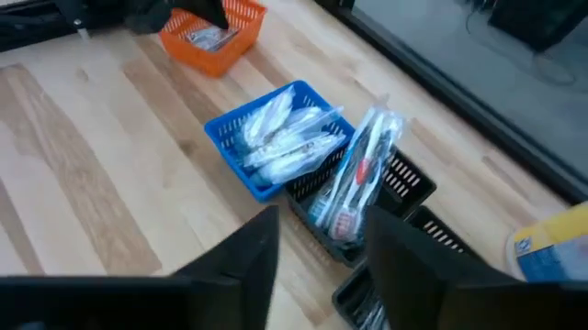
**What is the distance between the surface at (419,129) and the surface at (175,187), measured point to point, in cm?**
approx 36.8 centimetres

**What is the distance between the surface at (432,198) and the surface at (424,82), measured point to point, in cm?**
approx 22.5 centimetres

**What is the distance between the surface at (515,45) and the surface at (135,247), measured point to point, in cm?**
approx 293.3 centimetres

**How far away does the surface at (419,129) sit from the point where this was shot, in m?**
That's 0.470 metres.

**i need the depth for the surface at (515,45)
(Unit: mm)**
Roughly 2301 millimetres.

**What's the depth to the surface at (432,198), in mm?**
Somewhere near 405 millimetres.

